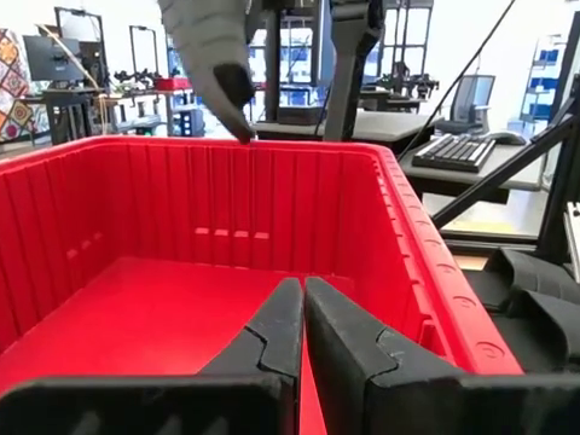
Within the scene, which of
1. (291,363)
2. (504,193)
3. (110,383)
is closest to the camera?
(110,383)

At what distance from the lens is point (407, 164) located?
46.61 inches

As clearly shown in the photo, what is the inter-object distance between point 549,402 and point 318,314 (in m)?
0.051

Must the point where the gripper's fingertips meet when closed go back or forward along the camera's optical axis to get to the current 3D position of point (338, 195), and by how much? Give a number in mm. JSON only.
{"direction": "forward", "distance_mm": 346}

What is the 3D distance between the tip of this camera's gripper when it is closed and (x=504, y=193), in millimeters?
1061

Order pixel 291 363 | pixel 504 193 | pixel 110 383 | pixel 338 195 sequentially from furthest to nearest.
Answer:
pixel 504 193
pixel 338 195
pixel 291 363
pixel 110 383

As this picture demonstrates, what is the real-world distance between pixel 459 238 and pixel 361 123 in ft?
2.379

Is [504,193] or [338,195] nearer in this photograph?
[338,195]

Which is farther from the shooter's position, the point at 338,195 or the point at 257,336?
the point at 338,195

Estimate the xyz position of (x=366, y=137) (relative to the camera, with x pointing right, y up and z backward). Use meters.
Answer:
(0.236, 0.250, -1.239)

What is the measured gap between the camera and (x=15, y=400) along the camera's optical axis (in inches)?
1.34

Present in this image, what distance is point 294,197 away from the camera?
1.542 ft

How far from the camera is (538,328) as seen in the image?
453 mm

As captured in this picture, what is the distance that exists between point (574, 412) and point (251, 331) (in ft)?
0.157

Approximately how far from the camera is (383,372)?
2.33 inches

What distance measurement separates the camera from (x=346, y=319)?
0.258 feet

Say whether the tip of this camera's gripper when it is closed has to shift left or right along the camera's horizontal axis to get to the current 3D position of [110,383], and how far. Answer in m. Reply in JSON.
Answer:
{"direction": "left", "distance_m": 0.019}

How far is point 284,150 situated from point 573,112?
0.504 metres

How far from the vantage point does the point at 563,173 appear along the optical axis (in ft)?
2.264

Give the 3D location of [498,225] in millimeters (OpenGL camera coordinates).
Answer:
(457, -18, -890)

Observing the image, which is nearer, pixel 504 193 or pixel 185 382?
pixel 185 382

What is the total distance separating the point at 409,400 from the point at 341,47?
660 millimetres

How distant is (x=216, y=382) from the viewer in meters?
0.035

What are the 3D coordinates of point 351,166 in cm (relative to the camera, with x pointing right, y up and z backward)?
(6.7, 5.7, -44.1)

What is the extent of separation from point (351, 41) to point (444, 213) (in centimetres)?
34.2

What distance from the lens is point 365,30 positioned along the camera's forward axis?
610 mm

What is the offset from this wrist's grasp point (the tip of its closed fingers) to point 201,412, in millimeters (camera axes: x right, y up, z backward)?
(-11, 2, 74)
